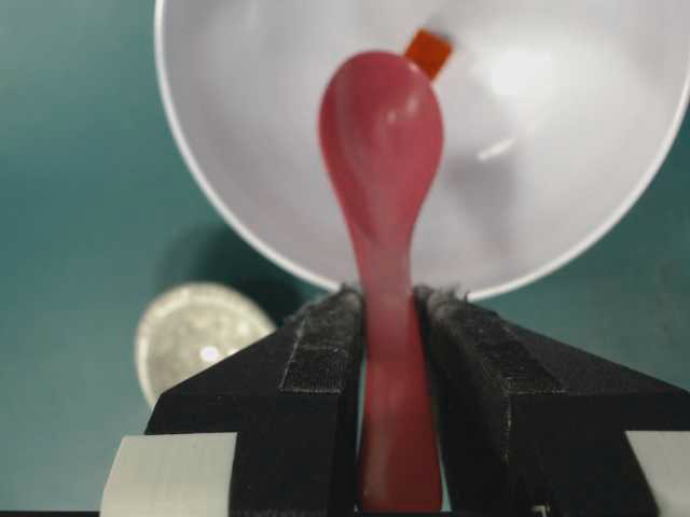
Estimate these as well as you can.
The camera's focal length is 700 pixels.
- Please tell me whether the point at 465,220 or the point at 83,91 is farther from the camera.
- the point at 83,91
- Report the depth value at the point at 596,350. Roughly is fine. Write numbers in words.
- two hundred ninety-two millimetres
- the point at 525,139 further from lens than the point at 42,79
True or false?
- false
